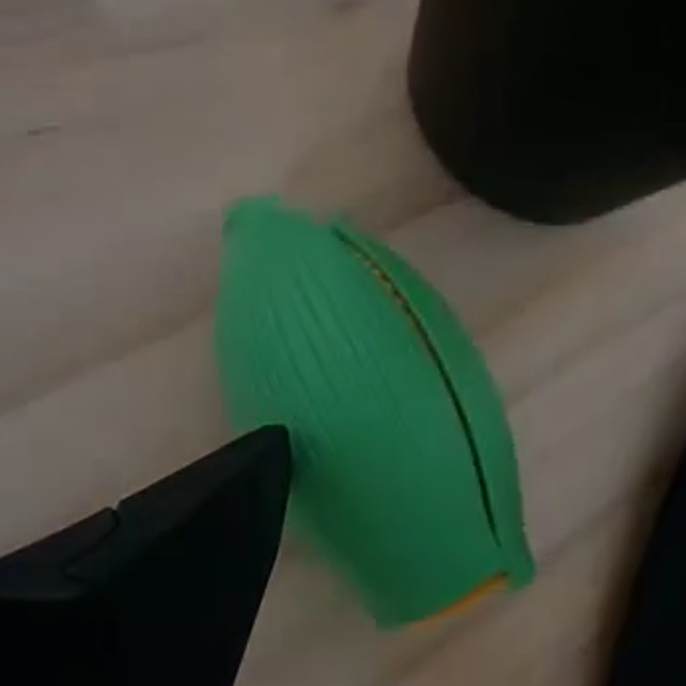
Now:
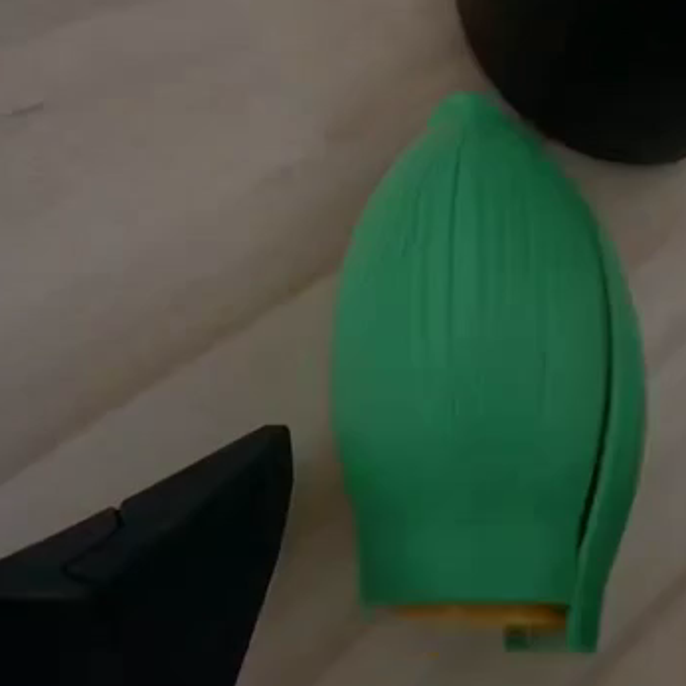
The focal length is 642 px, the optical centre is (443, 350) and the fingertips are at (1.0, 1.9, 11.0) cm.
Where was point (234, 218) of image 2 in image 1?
[200, 234]
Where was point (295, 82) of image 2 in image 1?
[266, 130]
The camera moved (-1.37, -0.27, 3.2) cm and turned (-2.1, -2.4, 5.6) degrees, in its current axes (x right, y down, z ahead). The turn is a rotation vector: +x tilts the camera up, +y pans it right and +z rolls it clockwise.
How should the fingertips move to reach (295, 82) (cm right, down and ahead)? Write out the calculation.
Same point in image 1: (266, 130)
Lens distortion: small
With the camera's turn undone = (266, 130) rotated by (2.1, 2.4, -5.6) degrees = (271, 123)
Parallax in y = 123 - 82 = 41 px
Pixels from centre = 123 - 350 = -227 px
Depth = (focal length × move down - pixels from centre × move ahead) / parallax = (642 × (-0.27) - (-227) × 3.2) / 41 = (-173.34 - (-726.4)) / 41 = 553.06 / 41 = 13.5 cm
Right of the camera = (x - centre x) × depth / focal length = (295 - 443) × 13.5 / 642 = -3.1 cm
Down from the camera = (y - centre y) × depth / focal length = (82 - 350) × 13.5 / 642 = -5.6 cm
Offset = (right, down, depth) - fingertips = (-3.1, -5.6, 13.5) - (1.0, 1.9, 11.0) = (-4.1, -7.5, 2.5) cm
Between the fingers? no
